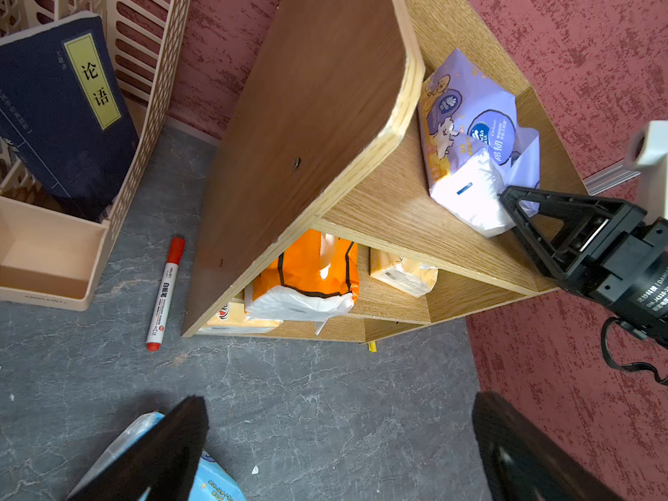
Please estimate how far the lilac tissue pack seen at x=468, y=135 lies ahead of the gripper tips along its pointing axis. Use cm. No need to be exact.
about 18 cm

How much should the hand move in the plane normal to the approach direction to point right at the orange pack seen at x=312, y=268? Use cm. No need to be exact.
2 cm to the left / 4 cm down

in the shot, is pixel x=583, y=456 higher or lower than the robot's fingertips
lower

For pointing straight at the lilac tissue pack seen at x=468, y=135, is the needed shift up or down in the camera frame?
up

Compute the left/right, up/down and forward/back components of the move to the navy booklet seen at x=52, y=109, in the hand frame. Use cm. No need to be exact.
28 cm to the left / 8 cm up / 24 cm forward

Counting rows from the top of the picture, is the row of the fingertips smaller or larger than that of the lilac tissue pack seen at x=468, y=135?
larger

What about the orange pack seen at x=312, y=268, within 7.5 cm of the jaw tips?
no

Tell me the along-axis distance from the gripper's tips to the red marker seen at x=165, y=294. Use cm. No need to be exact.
about 24 cm

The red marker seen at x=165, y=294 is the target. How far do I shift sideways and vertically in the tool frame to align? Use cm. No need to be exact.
23 cm to the left / 13 cm down

